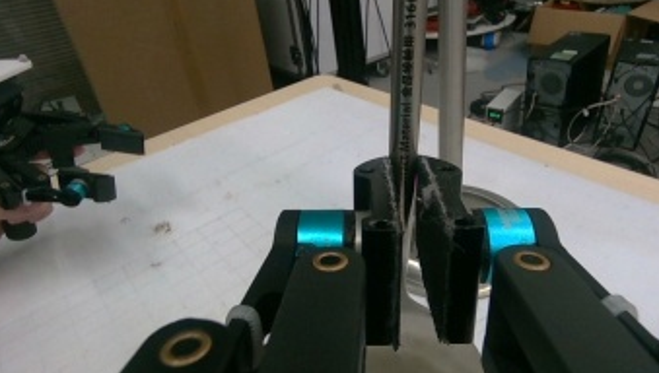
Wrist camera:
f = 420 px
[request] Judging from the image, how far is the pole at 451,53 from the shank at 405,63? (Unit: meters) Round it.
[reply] 0.19
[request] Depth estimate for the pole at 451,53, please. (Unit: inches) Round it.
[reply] 10
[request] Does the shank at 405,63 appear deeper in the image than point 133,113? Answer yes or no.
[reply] no
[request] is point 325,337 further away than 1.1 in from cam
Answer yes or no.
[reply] yes
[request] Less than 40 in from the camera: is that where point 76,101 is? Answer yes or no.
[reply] no
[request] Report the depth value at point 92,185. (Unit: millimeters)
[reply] 347
